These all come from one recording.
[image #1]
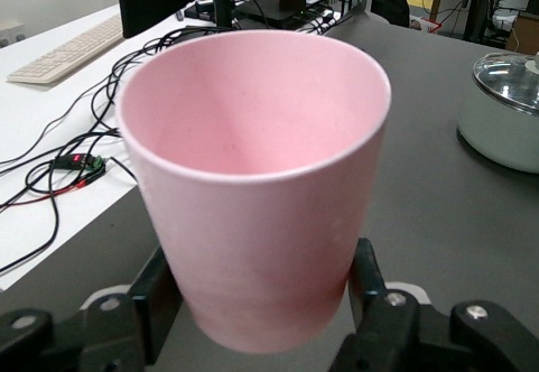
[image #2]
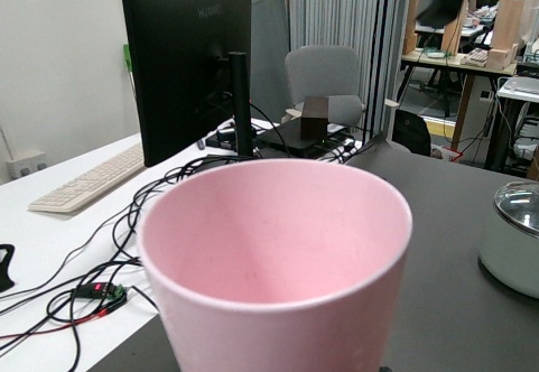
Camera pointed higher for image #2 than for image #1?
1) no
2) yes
2
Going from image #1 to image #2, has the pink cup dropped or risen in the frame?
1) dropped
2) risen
1
